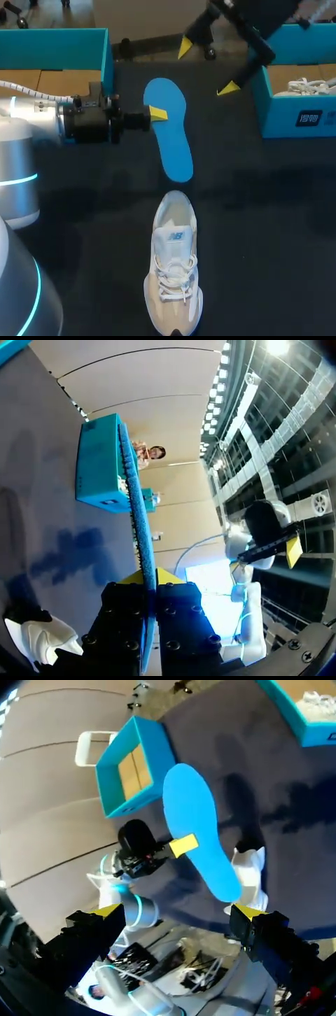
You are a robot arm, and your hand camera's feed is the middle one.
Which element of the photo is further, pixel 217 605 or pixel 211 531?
pixel 211 531

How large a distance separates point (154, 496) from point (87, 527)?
163.3 cm

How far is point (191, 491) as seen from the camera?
2641 mm

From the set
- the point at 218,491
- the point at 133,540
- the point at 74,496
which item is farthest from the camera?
the point at 218,491

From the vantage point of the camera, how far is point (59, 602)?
0.21 m

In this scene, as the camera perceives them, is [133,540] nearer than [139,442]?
Yes

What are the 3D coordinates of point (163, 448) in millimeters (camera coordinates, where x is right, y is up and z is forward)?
(-52, 844, 1998)

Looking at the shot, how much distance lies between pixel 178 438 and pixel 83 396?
170.5cm

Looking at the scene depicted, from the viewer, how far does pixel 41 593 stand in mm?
168

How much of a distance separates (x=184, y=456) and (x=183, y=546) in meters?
1.81

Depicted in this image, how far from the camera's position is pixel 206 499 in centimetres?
257.3

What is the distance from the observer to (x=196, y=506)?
2.52 meters

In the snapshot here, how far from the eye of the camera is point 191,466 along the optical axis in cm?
286.8

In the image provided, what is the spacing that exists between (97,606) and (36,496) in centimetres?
38.8

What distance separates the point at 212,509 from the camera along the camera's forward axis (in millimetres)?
2488

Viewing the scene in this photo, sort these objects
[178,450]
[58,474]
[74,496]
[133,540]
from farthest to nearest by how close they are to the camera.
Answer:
[178,450] → [133,540] → [74,496] → [58,474]

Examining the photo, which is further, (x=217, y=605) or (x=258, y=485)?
(x=258, y=485)

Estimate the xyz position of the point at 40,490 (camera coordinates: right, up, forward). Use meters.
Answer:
(-0.268, 0.041, 0.225)

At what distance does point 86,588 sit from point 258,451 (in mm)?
5656

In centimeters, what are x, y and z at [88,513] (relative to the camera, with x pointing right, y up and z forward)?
(-26.5, -1.9, 44.5)

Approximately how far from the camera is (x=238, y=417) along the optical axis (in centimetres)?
431.8

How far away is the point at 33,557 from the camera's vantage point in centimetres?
17.9

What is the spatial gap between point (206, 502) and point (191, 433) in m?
1.24
